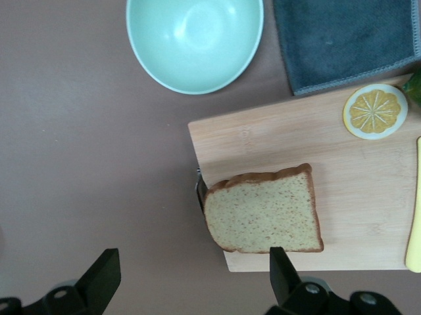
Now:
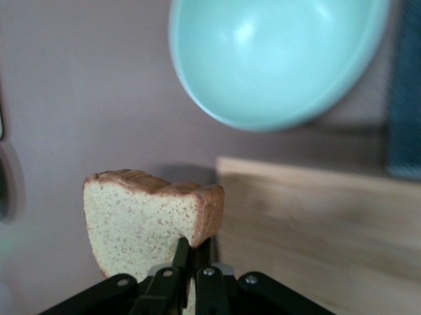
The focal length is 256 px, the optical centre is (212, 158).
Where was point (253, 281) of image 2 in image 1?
on the gripper
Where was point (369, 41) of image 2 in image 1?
[259, 20]
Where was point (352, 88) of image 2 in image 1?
[259, 48]
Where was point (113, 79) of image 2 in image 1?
[73, 91]
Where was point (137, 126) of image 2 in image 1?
[109, 123]
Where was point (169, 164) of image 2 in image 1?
[148, 143]
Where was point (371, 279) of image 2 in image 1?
[305, 161]
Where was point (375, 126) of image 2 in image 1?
[279, 68]
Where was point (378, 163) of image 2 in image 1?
[287, 91]
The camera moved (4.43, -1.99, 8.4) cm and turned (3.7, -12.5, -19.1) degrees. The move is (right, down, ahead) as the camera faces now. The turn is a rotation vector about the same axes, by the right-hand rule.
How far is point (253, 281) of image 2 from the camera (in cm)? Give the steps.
Match in image 1: it moves with the camera, so can't triangulate
Depth ~ 10.6 cm
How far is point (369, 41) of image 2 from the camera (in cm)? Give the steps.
Match in image 1: (259, 20)
Lens distortion: small
Corrected for the turn = (259, 20) rotated by (-3.7, 12.5, 19.1) degrees = (360, 63)
Parallax in y = 63 - 41 = 22 px
Pixels from centre = 63 - 158 = -95 px
Depth = (focal length * move down - pixels from centre * move ahead) / parallax = (256 * (-1.99) - (-95) * 8.4) / 22 = (-509.44 - (-798)) / 22 = 288.56 / 22 = 13.1 cm
